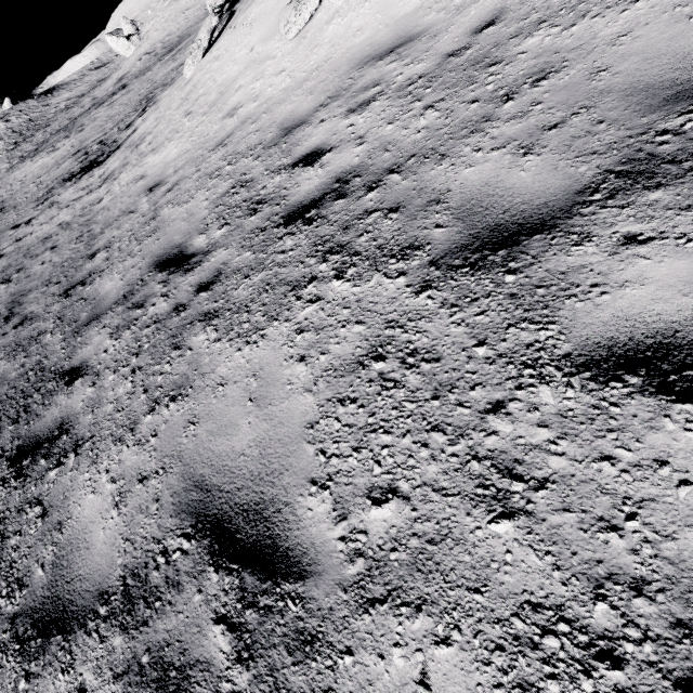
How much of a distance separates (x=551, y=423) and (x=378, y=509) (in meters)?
0.96

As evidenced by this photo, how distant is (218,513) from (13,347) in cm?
670

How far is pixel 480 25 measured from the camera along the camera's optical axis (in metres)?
3.74

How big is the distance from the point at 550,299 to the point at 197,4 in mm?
44914

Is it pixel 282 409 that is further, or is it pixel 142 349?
pixel 142 349

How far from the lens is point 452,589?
1.51m

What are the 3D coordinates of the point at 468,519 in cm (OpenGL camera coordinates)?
(57, -80, -161)

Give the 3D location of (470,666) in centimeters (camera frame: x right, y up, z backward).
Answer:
(49, -126, -137)

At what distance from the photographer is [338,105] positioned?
4.60 m

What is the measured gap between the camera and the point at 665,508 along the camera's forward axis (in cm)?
133

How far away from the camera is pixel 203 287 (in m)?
3.98

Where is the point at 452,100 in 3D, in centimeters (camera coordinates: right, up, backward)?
(102, 239, -336)

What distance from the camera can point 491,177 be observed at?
2.59m

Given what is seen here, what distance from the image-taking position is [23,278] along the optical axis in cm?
899

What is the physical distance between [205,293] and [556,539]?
146 inches

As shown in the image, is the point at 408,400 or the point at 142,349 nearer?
the point at 408,400

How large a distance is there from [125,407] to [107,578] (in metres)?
1.51

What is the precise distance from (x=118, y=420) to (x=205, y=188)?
13.2ft

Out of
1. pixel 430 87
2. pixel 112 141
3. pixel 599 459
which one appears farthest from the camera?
pixel 112 141

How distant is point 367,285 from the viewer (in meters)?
2.64

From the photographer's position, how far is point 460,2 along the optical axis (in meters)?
4.21

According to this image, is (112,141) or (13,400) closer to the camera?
(13,400)

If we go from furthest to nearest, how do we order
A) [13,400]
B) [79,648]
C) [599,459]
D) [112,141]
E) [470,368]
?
1. [112,141]
2. [13,400]
3. [79,648]
4. [470,368]
5. [599,459]
